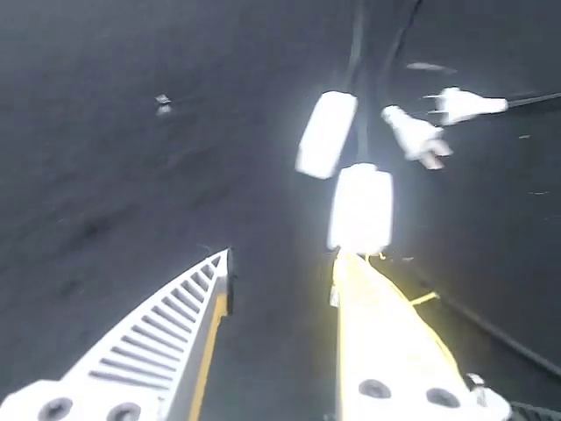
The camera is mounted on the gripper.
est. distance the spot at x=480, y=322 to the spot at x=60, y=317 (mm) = 233
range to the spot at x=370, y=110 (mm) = 273
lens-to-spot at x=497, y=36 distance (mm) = 301
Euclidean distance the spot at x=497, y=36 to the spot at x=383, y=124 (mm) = 124
